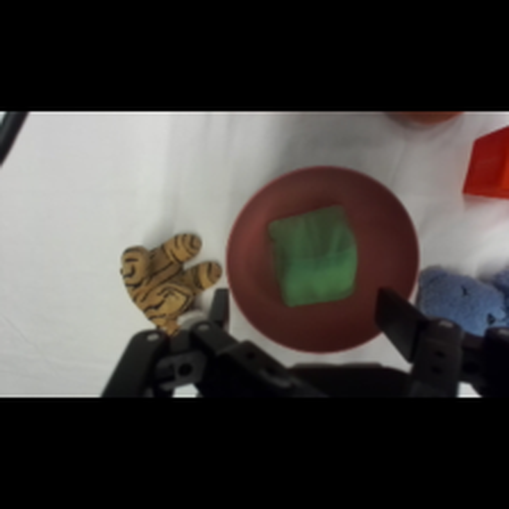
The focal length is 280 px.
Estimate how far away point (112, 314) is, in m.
0.339
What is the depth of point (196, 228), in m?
0.318
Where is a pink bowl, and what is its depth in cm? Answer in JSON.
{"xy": [255, 232], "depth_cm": 28.6}
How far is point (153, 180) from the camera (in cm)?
31.3
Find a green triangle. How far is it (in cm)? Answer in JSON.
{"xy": [314, 257], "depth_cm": 26.6}
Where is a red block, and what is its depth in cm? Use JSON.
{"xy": [489, 162], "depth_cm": 26.4}
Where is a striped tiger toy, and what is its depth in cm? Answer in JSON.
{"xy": [169, 276], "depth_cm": 29.1}
